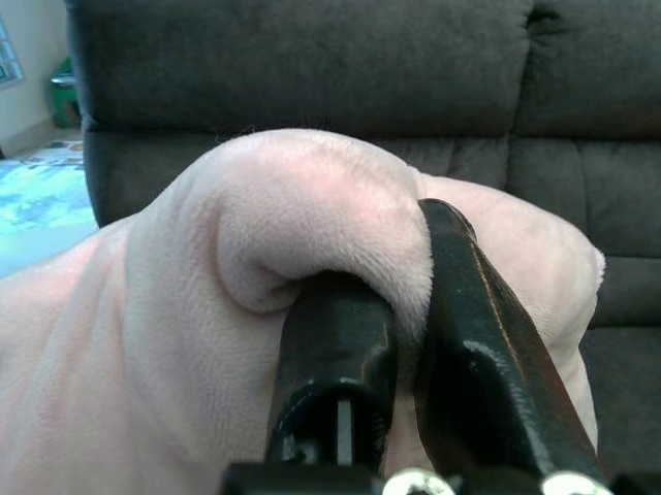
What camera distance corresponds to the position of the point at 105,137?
61.6 cm

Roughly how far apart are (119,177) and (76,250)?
0.557 meters

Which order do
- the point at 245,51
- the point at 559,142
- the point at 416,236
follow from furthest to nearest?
the point at 559,142, the point at 245,51, the point at 416,236

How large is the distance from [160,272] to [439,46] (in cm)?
57.8

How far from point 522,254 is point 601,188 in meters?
0.677

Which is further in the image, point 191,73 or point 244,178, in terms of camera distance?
point 191,73

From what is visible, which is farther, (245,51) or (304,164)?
(245,51)

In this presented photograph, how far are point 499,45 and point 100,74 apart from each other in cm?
54.6

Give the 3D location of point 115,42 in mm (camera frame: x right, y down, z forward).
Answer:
(-283, -259, 550)

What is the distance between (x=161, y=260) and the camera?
0.079 metres

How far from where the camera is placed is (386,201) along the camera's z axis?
0.064 meters

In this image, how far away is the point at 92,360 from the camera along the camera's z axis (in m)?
0.098

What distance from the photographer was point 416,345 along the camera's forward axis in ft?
0.201

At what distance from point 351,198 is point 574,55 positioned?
67.1 cm

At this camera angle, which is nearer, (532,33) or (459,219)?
(459,219)

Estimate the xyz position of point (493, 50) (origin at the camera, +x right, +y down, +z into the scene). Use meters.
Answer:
(0.223, -0.261, 0.575)

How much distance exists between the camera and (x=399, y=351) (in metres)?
0.062

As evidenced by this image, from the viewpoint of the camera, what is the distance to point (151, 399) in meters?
0.084

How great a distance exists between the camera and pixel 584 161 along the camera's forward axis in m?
0.646

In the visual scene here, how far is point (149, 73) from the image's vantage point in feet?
1.832

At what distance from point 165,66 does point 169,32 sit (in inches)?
1.66

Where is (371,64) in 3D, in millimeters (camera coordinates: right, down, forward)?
(54, -235, 560)

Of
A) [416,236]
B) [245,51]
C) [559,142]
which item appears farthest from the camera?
[559,142]
